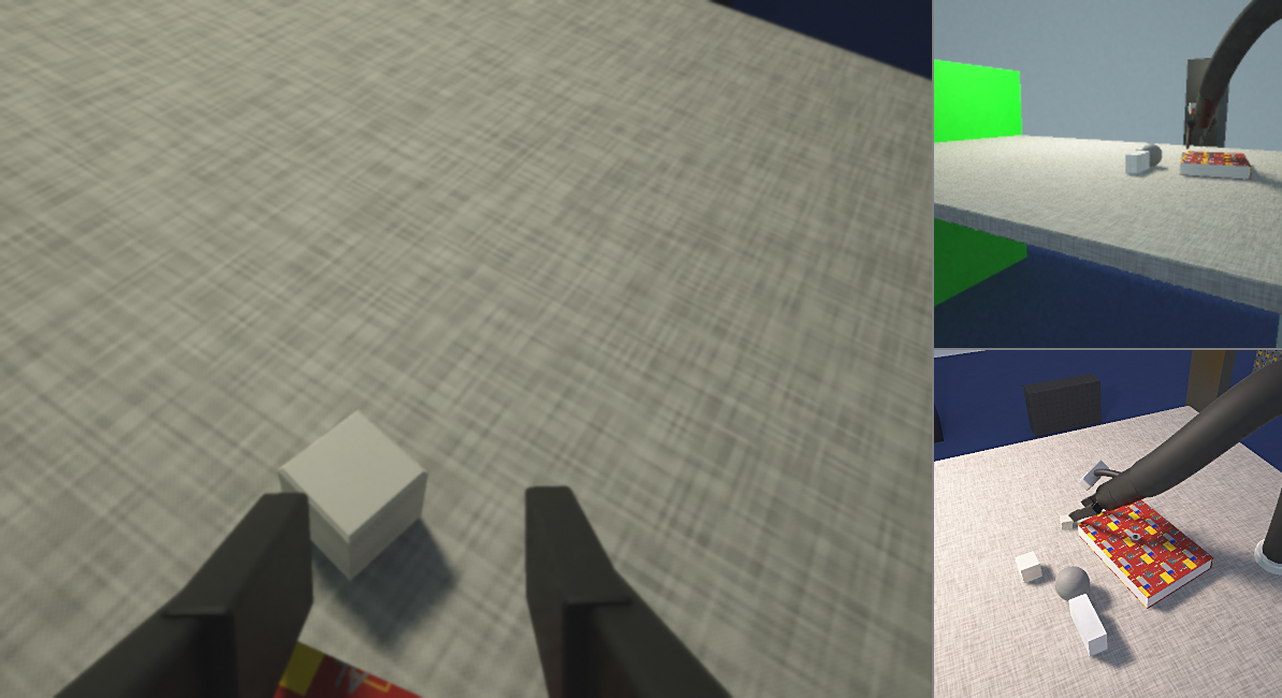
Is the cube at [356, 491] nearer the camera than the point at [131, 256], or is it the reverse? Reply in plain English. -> Of the cube at [356, 491] and the point at [131, 256], nearest the camera position is the cube at [356, 491].
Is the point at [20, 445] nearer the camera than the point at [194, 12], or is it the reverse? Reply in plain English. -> Of the point at [20, 445] and the point at [194, 12], nearest the camera position is the point at [20, 445].
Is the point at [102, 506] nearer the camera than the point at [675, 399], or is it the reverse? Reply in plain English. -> Of the point at [102, 506] and the point at [675, 399], nearest the camera position is the point at [102, 506].
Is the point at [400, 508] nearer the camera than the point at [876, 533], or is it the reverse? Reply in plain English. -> Of the point at [400, 508] and the point at [876, 533], nearest the camera position is the point at [400, 508].
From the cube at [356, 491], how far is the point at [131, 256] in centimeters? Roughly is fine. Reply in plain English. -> A string stretched from the cube at [356, 491] to the point at [131, 256] would measure 13 centimeters.
